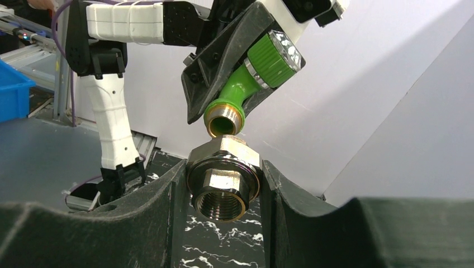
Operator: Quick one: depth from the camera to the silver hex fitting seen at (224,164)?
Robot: 12.0 cm, roughly.
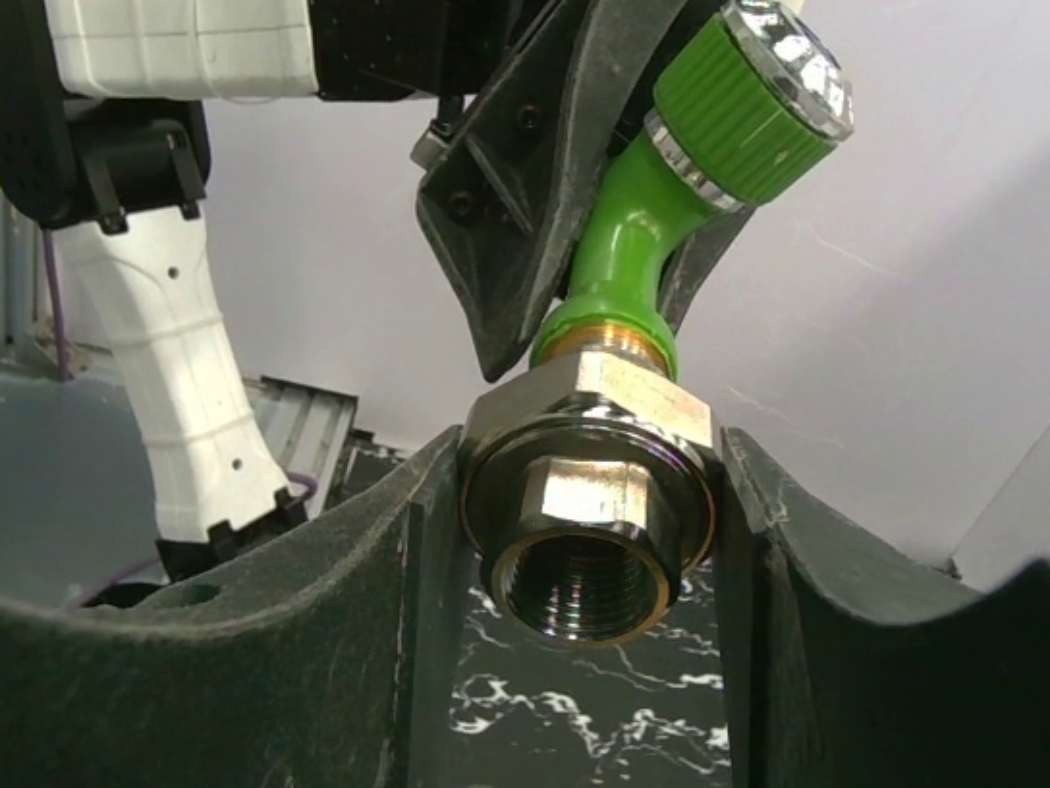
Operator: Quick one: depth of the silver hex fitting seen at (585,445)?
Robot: 12.0 cm, roughly.
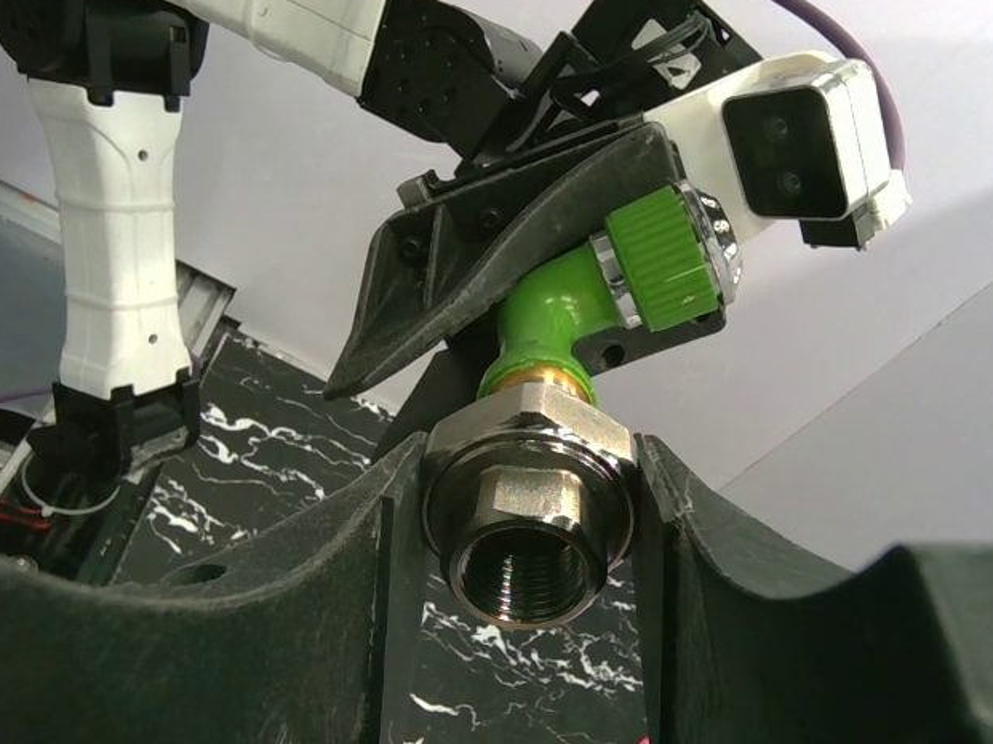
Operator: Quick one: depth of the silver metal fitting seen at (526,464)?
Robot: 11.9 cm, roughly.
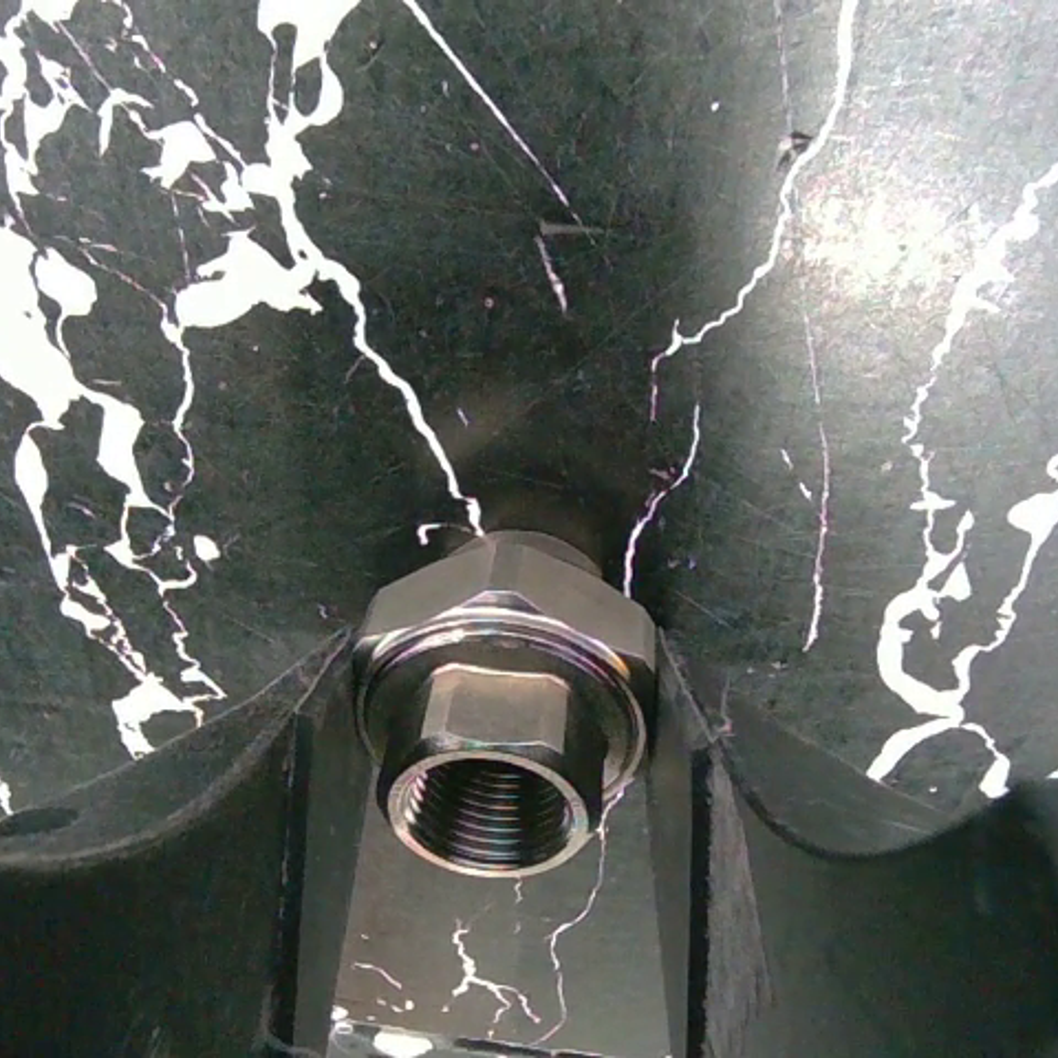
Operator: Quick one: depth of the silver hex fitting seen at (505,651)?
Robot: 11.9 cm, roughly.
